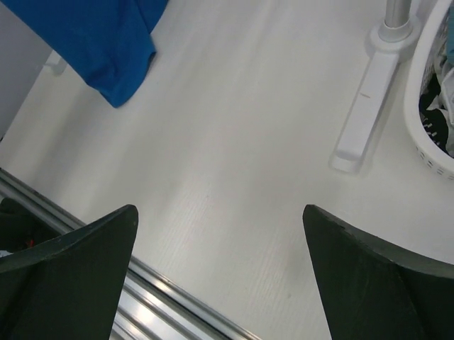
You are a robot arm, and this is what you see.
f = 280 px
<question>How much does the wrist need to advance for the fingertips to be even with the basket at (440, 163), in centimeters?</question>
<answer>7.2 centimeters</answer>
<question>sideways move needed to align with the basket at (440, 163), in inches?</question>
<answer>right: 7.2 inches</answer>
